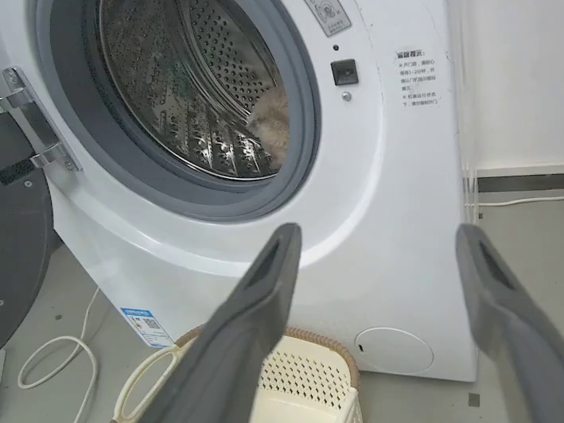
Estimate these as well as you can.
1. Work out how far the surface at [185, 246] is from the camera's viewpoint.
It's roughly 598 millimetres from the lens.
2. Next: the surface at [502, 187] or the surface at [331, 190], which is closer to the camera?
Going with the surface at [331, 190].
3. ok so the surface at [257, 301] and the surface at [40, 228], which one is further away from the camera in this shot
the surface at [40, 228]
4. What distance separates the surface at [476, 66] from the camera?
The depth is 742 millimetres.
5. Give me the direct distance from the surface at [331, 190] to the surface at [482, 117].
My estimate is 559 millimetres.
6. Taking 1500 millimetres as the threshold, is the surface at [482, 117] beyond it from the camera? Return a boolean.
false
